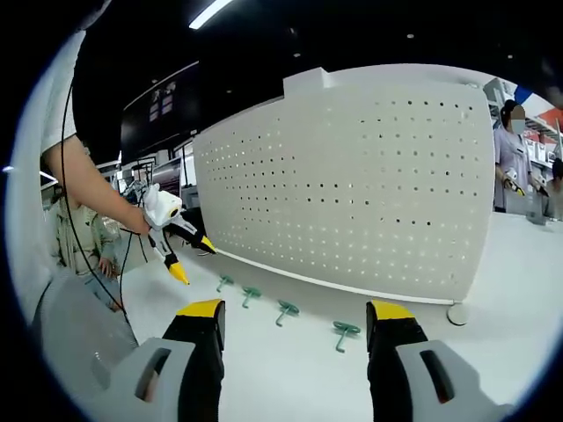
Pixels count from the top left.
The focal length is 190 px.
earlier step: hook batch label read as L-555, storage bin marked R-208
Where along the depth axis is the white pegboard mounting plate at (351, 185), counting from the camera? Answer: Around 28.5 centimetres.
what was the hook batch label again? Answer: it was L-555
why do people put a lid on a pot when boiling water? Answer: it traps the heat so the water boils faster.
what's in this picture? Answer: a fisheye view of a white table with a row of small green hook-like pieces in front of a big panel full of holes, with yellow-tipped gripper fingers at the bottom and people around the sides.
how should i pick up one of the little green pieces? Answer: pinch it gently by its stem
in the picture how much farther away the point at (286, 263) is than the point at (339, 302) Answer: 10.1 centimetres farther.
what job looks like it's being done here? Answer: it looks like someone is getting ready to put the green hooks onto the pegboard.
